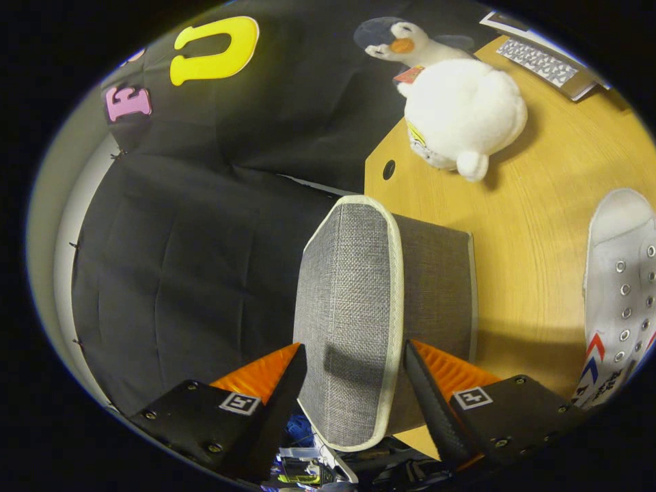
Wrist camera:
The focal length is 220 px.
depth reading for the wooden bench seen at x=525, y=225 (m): 0.169
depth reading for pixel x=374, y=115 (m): 0.543
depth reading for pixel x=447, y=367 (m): 0.089
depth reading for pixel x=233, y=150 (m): 0.826
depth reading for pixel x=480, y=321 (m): 0.203
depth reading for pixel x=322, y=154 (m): 0.799
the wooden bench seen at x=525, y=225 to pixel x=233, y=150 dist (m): 1.007
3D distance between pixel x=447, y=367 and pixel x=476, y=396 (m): 0.039
